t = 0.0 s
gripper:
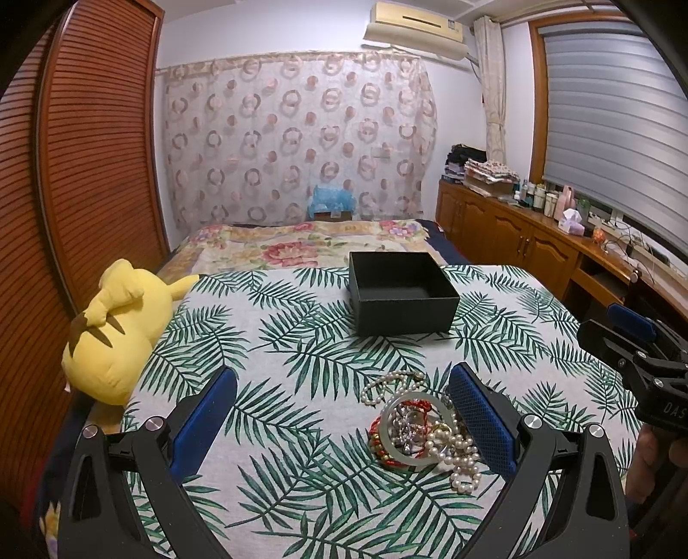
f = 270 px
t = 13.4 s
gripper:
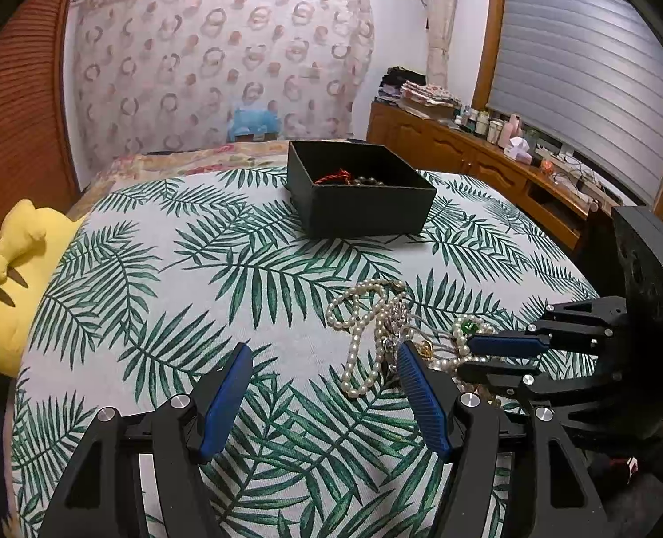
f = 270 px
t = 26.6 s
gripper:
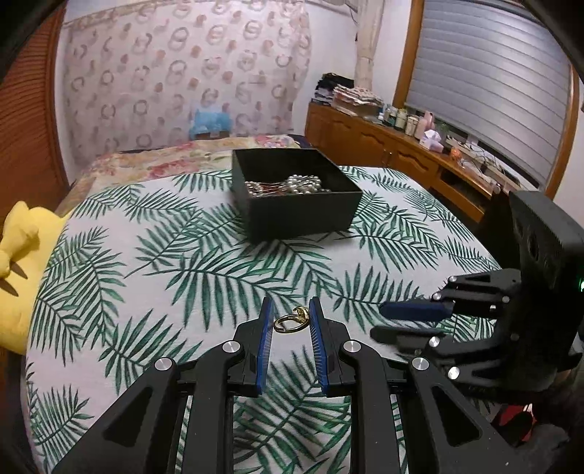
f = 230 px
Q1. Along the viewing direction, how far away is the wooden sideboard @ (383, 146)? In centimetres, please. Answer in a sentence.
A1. I'd say 136.2 centimeters.

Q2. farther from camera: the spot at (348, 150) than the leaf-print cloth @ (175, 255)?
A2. Yes.

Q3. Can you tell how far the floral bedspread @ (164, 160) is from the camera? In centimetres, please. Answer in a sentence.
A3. It's about 101.7 centimeters away.

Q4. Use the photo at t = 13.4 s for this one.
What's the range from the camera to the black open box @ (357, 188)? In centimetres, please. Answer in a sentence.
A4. It's 22.5 centimeters away.

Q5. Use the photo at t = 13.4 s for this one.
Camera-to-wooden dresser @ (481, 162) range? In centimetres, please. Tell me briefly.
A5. Around 124.9 centimeters.

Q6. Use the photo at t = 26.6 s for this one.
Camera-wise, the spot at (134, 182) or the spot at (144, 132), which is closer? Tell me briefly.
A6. The spot at (134, 182), it seems.

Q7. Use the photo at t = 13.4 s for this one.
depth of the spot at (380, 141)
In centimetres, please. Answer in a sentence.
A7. The camera is 206.2 centimeters from the spot at (380, 141).

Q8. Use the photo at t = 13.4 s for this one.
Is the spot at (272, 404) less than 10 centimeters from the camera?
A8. No.

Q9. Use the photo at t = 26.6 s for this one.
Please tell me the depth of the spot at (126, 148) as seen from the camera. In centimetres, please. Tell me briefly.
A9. Depth: 145.8 centimeters.

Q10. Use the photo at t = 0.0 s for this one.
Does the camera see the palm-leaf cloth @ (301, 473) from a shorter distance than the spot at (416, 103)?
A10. Yes.

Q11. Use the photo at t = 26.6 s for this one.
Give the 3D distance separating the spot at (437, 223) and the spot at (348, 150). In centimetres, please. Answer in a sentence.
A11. It's about 156.4 centimeters.

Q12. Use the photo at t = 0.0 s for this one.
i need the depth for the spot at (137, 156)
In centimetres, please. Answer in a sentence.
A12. It's about 80.6 centimeters away.

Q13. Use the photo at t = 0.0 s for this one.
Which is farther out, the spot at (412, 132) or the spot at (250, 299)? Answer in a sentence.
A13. It's the spot at (412, 132).

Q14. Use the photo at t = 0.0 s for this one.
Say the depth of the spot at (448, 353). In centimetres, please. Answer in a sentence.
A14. It's 30.3 centimeters away.

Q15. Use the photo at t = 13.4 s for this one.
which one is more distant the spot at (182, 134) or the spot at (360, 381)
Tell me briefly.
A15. The spot at (182, 134), I'd say.

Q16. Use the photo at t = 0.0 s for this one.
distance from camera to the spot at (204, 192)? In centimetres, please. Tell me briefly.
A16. 188.1 centimeters or so.

